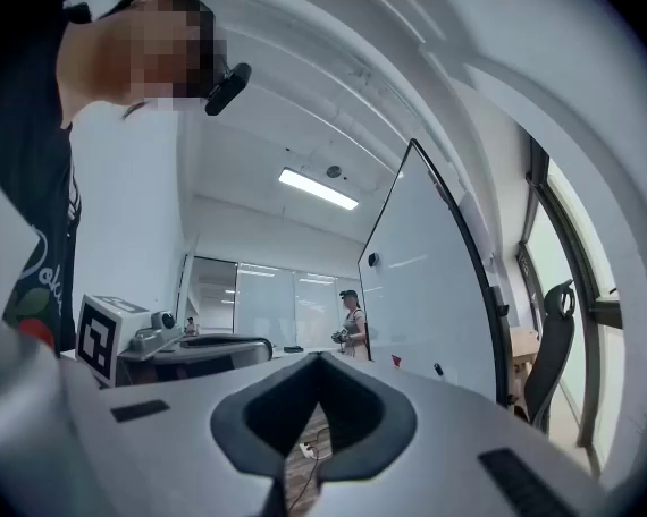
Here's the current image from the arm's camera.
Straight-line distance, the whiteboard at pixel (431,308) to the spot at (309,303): 3.09 metres.
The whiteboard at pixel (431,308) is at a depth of 0.54 metres.
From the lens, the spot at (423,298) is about 0.59 metres away.
